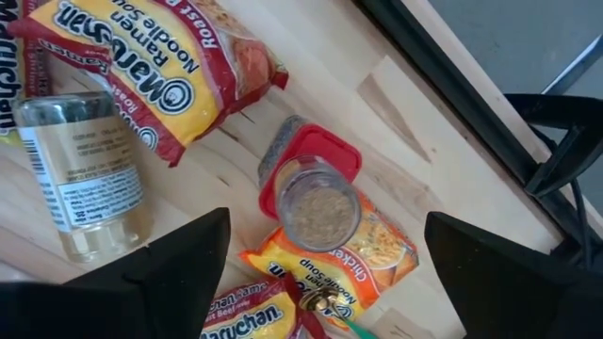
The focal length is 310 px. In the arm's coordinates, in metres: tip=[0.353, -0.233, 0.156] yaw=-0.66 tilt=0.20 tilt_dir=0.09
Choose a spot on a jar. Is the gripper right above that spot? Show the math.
Jar: at (316, 200)
Where the gripper would land: (314, 196)
Gap right in the image ≈ 0.001 m
Gap up in the image ≈ -0.002 m
Image right, in the arm's axes = (cos(yaw), sin(yaw)) = (cos(-0.66), sin(-0.66)) = (0.790, -0.613)
Image up, in the arm's axes = (-sin(yaw), cos(yaw)) = (0.613, 0.790)
Move = gap right · image right + gap up · image up = 0.001 · (0.790, -0.613) + (-0.002) · (0.613, 0.790) = (0.000, -0.002) m
Goal = tip + move = (0.353, -0.233) + (0.000, -0.002) = (0.353, -0.235) m
Length of the move = √(0.000² + (-0.002)²) = 0.002 m
Lined up (within 0.02 m)? 0.002 < 0.02, so yes
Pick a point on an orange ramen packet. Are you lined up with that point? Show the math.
Orange ramen packet: at (372, 249)
Where the gripper would land: (314, 196)
Gap right in the image ≈ 0.075 m
Gap up in the image ≈ -0.087 m
Image right, in the arm's axes = (cos(yaw), sin(yaw)) = (cos(-0.66), sin(-0.66)) = (0.790, -0.613)
Image up, in the arm's axes = (-sin(yaw), cos(yaw)) = (0.613, 0.790)
Move = gap right · image right + gap up · image up = 0.075 · (0.790, -0.613) + (-0.087) · (0.613, 0.790) = (0.006, -0.115) m
Goal = tip + move = (0.353, -0.233) + (0.006, -0.115) = (0.359, -0.348) m
Length of the move = √(0.006² + (-0.115)²) = 0.115 m
Lined up (within 0.02 m)? 0.115 ≥ 0.02, so no
